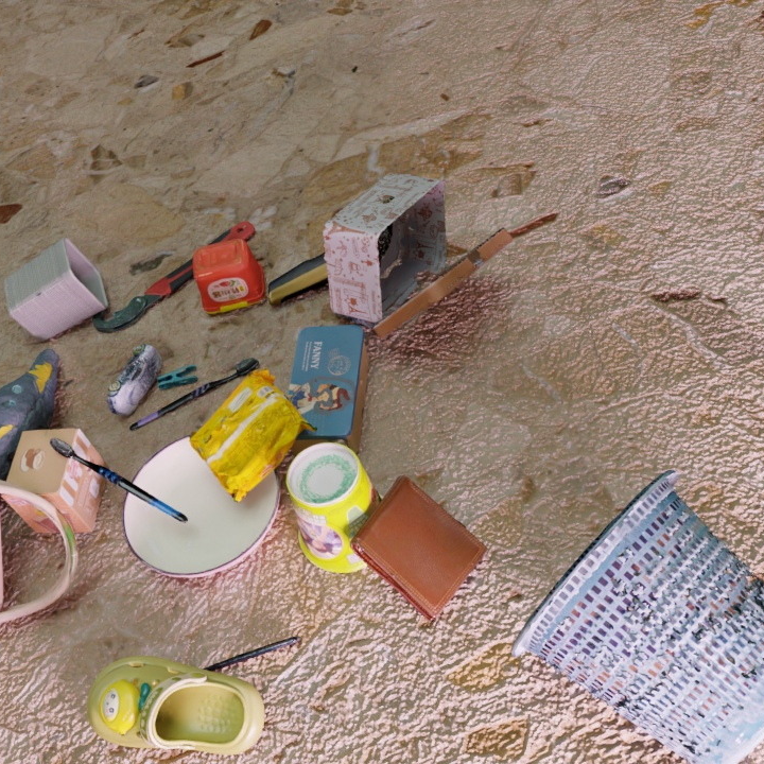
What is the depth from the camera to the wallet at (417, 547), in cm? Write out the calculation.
Opposite edges: (374, 508), (461, 584)
Physical span across the view ≈ 12.2 cm
Span in the image = √((461 - 374)² + (584 - 508)²) = 116 px
Focal length ≈ 970 px
Distance from the camera = focal length · physical span / span in the image = 970 · 12.2 / 116 = 102.0 cm
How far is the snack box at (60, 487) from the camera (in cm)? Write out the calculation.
Opposite edges: (53, 428), (53, 533)
Physical span across the view ≈ 12.7 cm
Span in the image = 533 - 428 = 105 px
Distance from the camera = focal length · physical span / span in the image = 970 · 12.7 / 105 = 117.3 cm
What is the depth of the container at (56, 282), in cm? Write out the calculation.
Opposite edges: (14, 321), (93, 264)
Physical span across the view ≈ 13.7 cm
Span in the image = √((93 - 14)² + (321 - 264)²) = 97 px
Distance from the camera = focal length · physical span / span in the image = 970 · 13.7 / 97 = 137.0 cm
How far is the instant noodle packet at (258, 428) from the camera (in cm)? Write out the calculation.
Opposite edges: (212, 472), (286, 397)
Physical span across the view ≈ 12.2 cm
Span in the image = √((286 - 212)² + (472 - 397)²) = 105 px
Distance from the camera = focal length · physical span / span in the image = 970 · 12.2 / 105 = 112.7 cm
